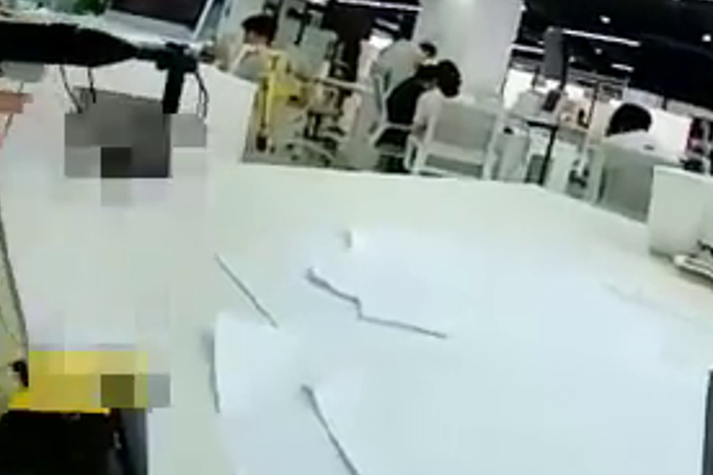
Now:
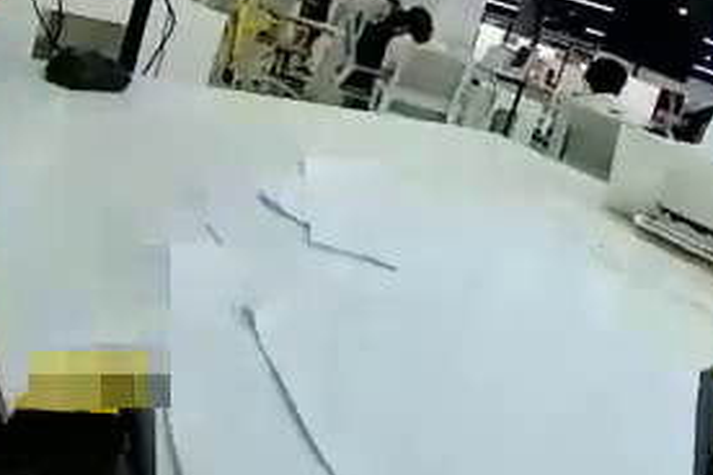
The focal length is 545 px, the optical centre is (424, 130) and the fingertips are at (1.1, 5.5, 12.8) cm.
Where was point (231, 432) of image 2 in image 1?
out of view
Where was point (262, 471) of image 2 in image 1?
out of view
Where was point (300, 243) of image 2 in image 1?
[352, 319]
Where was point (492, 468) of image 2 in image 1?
out of view
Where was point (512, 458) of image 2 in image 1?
out of view
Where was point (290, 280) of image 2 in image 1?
[345, 355]
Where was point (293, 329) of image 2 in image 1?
[351, 403]
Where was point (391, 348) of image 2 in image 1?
[446, 414]
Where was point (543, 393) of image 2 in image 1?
[593, 445]
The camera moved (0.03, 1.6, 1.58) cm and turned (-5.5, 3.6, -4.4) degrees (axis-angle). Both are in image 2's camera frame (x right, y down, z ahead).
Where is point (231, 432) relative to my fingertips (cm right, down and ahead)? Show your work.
Match in image 1: out of view, so can't triangulate
Depth by eye ≈ 17.0 cm
Right of the camera ≈ -7.2 cm
Down from the camera ≈ 11.2 cm
From the fingertips = (right, down, depth) - fingertips = (-7.2, 11.2, 17.0) - (1.1, 5.5, 12.8) = (-8.3, 5.7, 4.2) cm
If I closed now, would that point be between the fingertips? no
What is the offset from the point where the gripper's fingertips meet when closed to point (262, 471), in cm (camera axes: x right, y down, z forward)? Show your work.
Match in image 1: out of view, so can't triangulate
Depth by eye ≈ 15.7 cm
Right of the camera ≈ -5.7 cm
Down from the camera ≈ 11.9 cm
From the fingertips = (right, down, depth) - fingertips = (-5.7, 11.9, 15.7) - (1.1, 5.5, 12.8) = (-6.8, 6.4, 2.9) cm
If I closed now, would that point be between the fingertips? no
